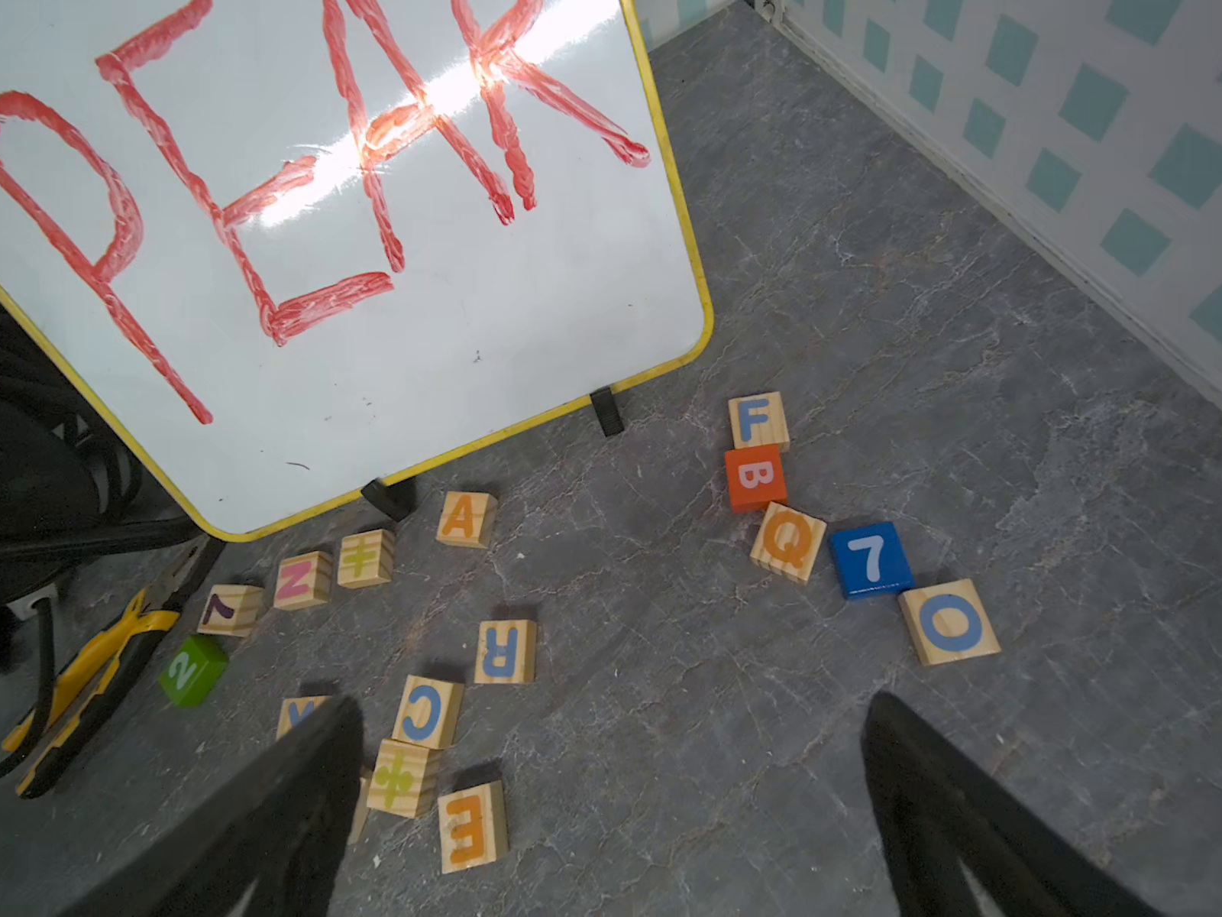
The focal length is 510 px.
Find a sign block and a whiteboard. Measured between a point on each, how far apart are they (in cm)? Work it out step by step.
Sign block: at (470, 813), depth ~ 25.4 cm
Whiteboard: at (307, 329), depth ~ 29.5 cm
Gap in the image plane ~ 25.4 cm
Depth gap = 29.5 - 25.4 = 4.1 cm
Total distance = sqrt(gap in the image plane**2 + depth gap**2) = sqrt(25.4**2 + 4.1**2) = 25.7 cm
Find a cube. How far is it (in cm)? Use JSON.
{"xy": [200, 660], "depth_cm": 33.0}
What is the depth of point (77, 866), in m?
0.312
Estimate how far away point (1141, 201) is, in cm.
27.3
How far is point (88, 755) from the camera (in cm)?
34.1
